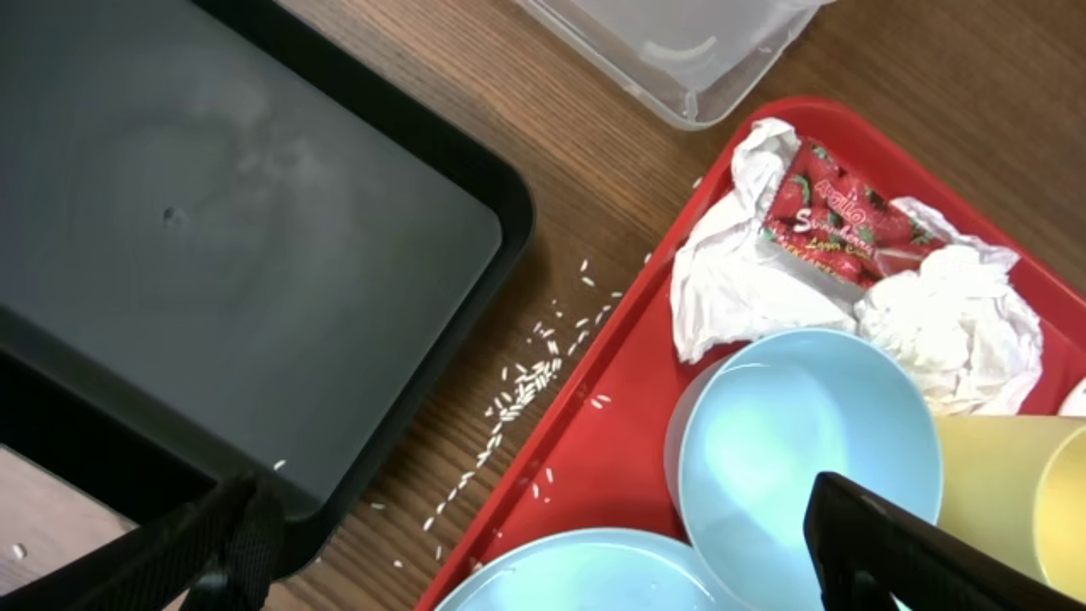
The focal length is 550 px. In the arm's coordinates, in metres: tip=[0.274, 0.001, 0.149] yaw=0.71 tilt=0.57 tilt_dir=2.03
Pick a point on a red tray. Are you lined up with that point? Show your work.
Red tray: at (611, 391)
Where the gripper would land: (485, 411)
Error right in the picture ≈ 0.059 m
Error up in the picture ≈ 0.009 m
Picture right, in the arm's axes = (cos(yaw), sin(yaw)) = (cos(0.71), sin(0.71)) = (0.758, 0.652)
Picture up, in the arm's axes = (-sin(yaw), cos(yaw)) = (-0.652, 0.758)
Move = error right × picture right + error up × picture up = 0.059 × (0.758, 0.652) + 0.009 × (-0.652, 0.758) = (0.039, 0.045) m
Target = tip + move = (0.274, 0.001) + (0.039, 0.045) = (0.313, 0.046) m
Distance to move = √(0.039² + 0.045²) = 0.060 m
Lined up (within 0.02 m)? 0.060 ≥ 0.02, so no
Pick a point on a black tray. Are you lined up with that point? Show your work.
Black tray: at (223, 223)
Where the gripper would land: (485, 411)
Error right in the picture ≈ -0.116 m
Error up in the picture ≈ 0.081 m
Picture right, in the arm's axes = (cos(yaw), sin(yaw)) = (cos(0.71), sin(0.71)) = (0.758, 0.652)
Picture up, in the arm's axes = (-sin(yaw), cos(yaw)) = (-0.652, 0.758)
Move = error right × picture right + error up × picture up = -0.116 × (0.758, 0.652) + 0.081 × (-0.652, 0.758) = (-0.141, -0.014) m
Target = tip + move = (0.274, 0.001) + (-0.141, -0.014) = (0.133, -0.013) m
Distance to move = √((-0.141)² + (-0.014)²) = 0.142 m
Lined up (within 0.02 m)? 0.142 ≥ 0.02, so no
